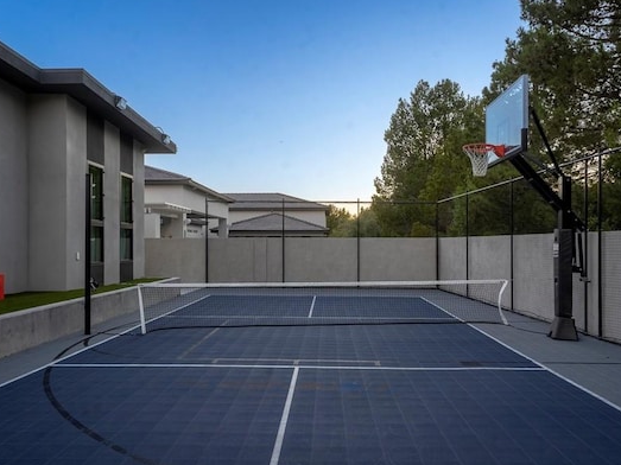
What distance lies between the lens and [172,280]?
689 inches

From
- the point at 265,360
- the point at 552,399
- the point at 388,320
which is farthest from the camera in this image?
the point at 388,320

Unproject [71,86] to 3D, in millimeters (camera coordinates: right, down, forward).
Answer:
(-6082, -3740, 12574)

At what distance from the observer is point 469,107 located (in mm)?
33482

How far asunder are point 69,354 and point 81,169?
7.05m

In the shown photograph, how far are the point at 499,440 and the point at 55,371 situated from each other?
20.4 feet

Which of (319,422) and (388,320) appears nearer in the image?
(319,422)

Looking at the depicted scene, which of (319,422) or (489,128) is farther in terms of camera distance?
(489,128)

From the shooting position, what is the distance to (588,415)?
5.35 metres

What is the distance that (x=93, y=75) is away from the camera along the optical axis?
1306cm

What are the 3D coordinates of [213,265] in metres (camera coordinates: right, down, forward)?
(-4.08, 1.37, 20.49)

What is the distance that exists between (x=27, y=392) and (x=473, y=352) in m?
6.88

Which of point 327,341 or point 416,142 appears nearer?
point 327,341

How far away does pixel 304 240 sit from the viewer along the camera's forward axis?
20.5 m

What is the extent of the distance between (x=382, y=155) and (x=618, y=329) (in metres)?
29.7

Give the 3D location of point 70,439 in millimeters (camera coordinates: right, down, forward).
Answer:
(-2348, 2031, 4804)

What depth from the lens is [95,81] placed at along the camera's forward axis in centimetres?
1311

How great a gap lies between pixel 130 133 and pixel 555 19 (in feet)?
50.7

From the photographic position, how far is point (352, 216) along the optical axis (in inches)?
1041

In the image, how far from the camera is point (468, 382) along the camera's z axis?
669 centimetres

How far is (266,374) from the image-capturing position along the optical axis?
23.3 feet

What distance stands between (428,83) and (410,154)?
5.48 meters

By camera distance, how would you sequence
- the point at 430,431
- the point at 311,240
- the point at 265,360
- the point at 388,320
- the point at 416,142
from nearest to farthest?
the point at 430,431, the point at 265,360, the point at 388,320, the point at 311,240, the point at 416,142
